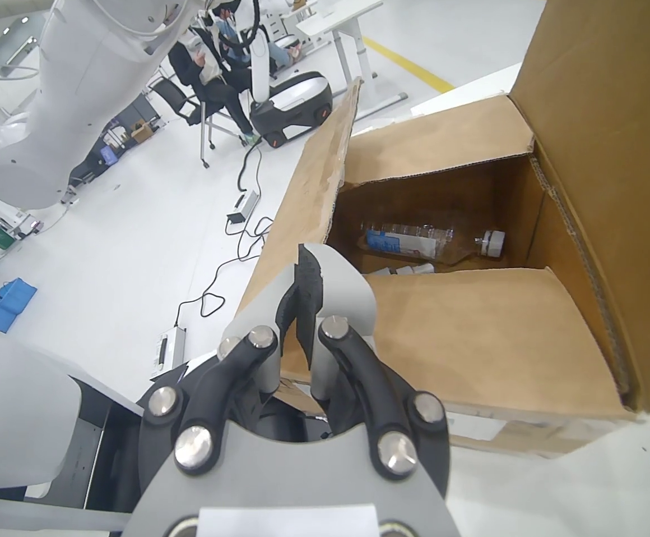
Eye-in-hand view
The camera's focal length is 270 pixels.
Prompt: Is pixel (x=134, y=394) more in the foreground than pixel (x=398, y=172)? True or false?
Response: False.

Prompt: In this picture, how far from the camera is pixel (x=96, y=526) (cm)? Reply in plain English.
Response: The camera is 37.6 centimetres from pixel (x=96, y=526).

Prompt: Of pixel (x=338, y=402) and pixel (x=105, y=436), which is a longer way from the camera? Reply in plain English.
Response: That would be pixel (x=105, y=436).

Prompt: From where this photo was taken, how far away is pixel (x=185, y=320) (cm)? Reply in plain English.
Response: It's about 143.4 centimetres away.

Prompt: What's the depth of pixel (x=210, y=313) in this frame (cm)? Reply in plain English.
Response: That's 139.3 centimetres.

Prompt: How much distance lies between pixel (x=96, y=526) and pixel (x=210, y=313), point to point (cm)? Reply in plain English.
Response: The distance is about 106.1 centimetres.

